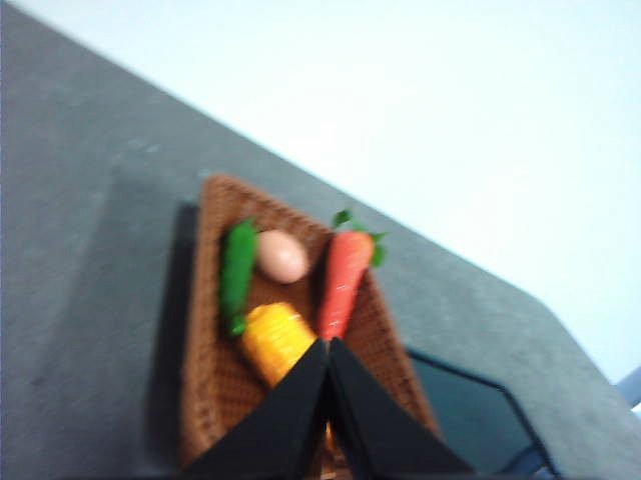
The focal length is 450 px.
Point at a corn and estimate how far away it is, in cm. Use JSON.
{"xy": [273, 340], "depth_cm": 32.3}
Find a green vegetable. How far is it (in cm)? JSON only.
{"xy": [237, 270], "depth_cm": 39.0}
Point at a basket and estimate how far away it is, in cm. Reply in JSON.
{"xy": [205, 330], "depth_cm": 26.8}
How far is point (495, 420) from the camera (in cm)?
54.5
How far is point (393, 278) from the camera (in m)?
0.697
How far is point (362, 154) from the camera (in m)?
0.857
